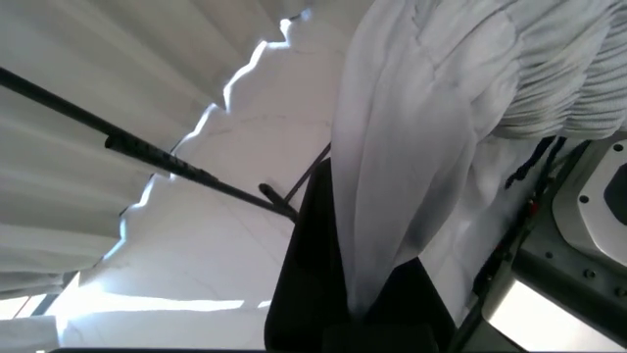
Operator: Please tell me the depth of the surface at column 213, row 38 as seen from the camera. A rough figure will do.
Robot: 130 centimeters
Operator: By how much does the camera's distance to the surface at column 143, row 235 exceed its distance to the surface at column 99, row 146? A rough figure will do.
Robot: 24 centimeters
Operator: Depth reading at the surface at column 120, row 35? A rough figure will do.
Robot: 106 centimeters
